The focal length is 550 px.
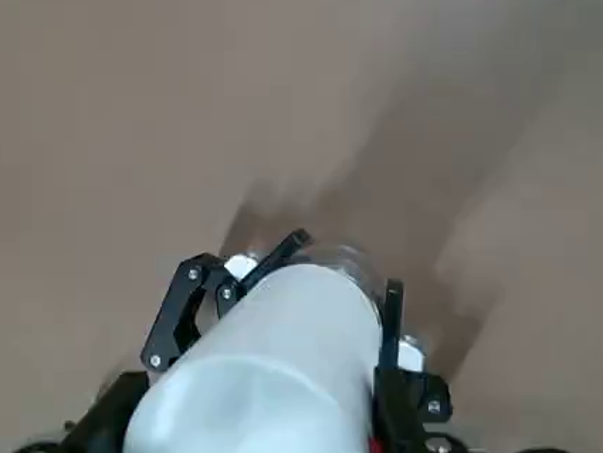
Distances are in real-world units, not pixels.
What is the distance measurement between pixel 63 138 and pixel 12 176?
0.142ft

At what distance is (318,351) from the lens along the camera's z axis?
5.12 inches

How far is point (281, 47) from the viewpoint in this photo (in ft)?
0.919

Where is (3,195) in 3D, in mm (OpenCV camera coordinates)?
(-182, -19, 330)

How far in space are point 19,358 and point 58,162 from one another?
0.421 feet

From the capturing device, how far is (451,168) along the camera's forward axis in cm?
27.4

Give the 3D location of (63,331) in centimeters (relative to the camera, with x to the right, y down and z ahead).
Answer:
(-14.6, 6.4, 33.7)

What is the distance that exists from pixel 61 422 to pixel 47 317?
0.223 ft

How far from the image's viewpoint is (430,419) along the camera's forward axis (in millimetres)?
244

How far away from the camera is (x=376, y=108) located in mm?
276

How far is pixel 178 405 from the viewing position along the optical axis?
11.9 centimetres

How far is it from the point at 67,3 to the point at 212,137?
0.376 feet

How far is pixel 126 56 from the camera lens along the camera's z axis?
29.9cm

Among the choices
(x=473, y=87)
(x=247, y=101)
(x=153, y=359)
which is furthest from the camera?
(x=247, y=101)

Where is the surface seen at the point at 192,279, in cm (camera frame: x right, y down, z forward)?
(-4.7, 2.2, 23.7)

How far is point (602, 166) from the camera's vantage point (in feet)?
0.851

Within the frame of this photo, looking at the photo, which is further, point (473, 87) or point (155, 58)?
point (155, 58)

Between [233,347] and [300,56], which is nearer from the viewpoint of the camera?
[233,347]

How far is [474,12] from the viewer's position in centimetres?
25.9

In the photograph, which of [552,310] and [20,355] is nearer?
[552,310]

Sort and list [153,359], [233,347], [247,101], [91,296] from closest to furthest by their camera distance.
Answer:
[233,347] < [153,359] < [247,101] < [91,296]

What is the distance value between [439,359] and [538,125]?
12.9 cm

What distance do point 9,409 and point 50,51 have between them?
0.227 m
